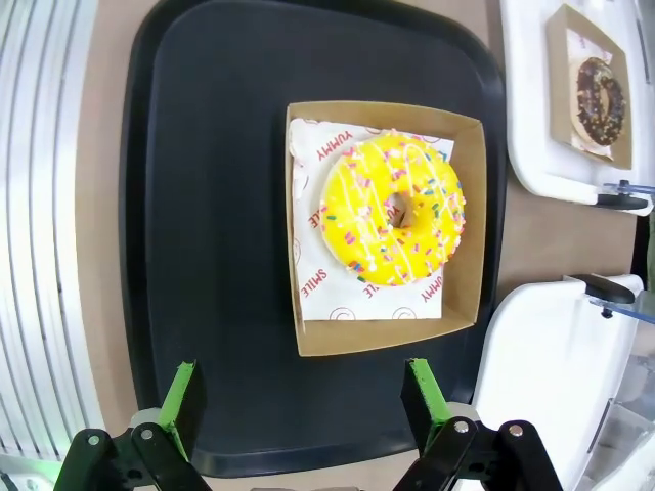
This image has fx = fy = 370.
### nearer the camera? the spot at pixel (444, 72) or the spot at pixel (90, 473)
spot at pixel (90, 473)

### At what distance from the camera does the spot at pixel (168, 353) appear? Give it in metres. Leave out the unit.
0.212

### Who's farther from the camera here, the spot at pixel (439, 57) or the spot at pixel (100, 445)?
spot at pixel (439, 57)

